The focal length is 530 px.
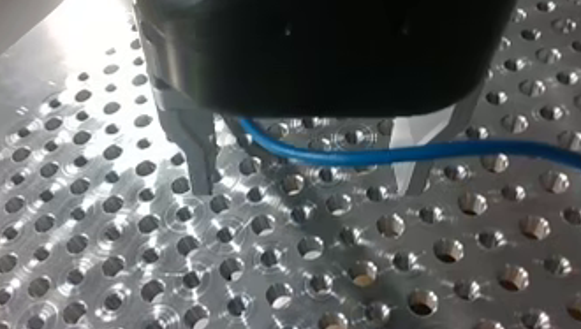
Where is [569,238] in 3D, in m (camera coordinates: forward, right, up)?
(0.173, 0.088, -0.023)

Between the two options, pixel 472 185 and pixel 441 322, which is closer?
pixel 441 322

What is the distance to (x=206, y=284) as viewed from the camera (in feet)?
0.601

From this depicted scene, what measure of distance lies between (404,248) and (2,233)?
156mm

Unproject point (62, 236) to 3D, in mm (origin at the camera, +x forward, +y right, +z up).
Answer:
(205, -89, -28)

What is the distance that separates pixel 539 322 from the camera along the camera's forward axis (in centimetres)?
16.0

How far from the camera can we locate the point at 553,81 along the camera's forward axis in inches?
8.35

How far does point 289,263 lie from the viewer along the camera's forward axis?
0.600 feet

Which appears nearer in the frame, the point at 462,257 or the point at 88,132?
the point at 462,257

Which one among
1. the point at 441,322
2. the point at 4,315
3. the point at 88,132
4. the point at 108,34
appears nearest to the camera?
the point at 441,322

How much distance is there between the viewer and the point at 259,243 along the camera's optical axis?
0.190m

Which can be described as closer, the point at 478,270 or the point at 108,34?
the point at 478,270

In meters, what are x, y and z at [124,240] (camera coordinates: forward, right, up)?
(0.199, -0.063, -0.029)

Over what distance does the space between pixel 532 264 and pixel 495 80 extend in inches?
3.16

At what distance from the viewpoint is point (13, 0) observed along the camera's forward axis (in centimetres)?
164.6

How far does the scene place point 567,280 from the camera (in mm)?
165

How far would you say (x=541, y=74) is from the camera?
21.5 cm

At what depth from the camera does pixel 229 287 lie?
181 millimetres

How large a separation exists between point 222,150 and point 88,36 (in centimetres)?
12.1

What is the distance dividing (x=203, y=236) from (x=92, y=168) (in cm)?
6.5

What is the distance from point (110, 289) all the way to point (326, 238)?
0.258 ft

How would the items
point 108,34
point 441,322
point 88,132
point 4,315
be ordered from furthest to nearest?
1. point 108,34
2. point 88,132
3. point 4,315
4. point 441,322

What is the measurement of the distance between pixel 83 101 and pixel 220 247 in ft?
0.371
